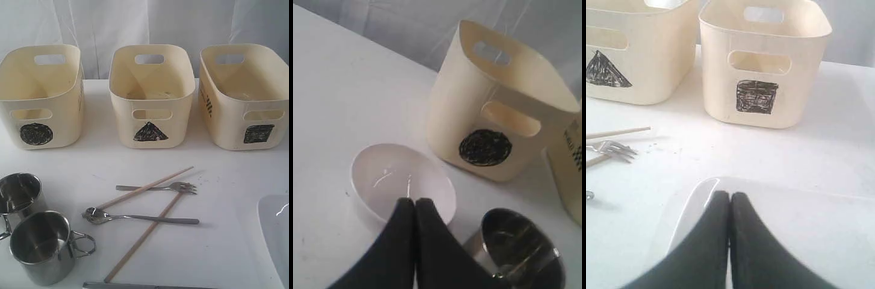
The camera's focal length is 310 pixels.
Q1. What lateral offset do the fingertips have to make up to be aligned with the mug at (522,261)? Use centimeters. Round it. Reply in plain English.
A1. Roughly 10 cm right for the mug at (522,261).

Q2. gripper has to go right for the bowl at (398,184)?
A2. No

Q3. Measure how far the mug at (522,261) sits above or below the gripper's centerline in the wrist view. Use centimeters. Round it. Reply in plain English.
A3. Approximately 13 cm down.

